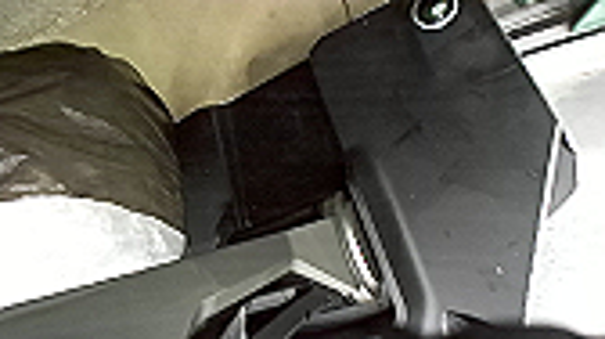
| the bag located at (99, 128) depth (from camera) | 348 mm |
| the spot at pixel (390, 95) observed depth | 424 mm |
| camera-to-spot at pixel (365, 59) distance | 447 mm |
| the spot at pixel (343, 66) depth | 460 mm |
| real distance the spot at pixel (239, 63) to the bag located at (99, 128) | 521 mm |
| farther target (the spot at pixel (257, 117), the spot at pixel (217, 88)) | the spot at pixel (217, 88) |
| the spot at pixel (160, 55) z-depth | 903 mm |
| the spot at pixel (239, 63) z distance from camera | 815 mm |
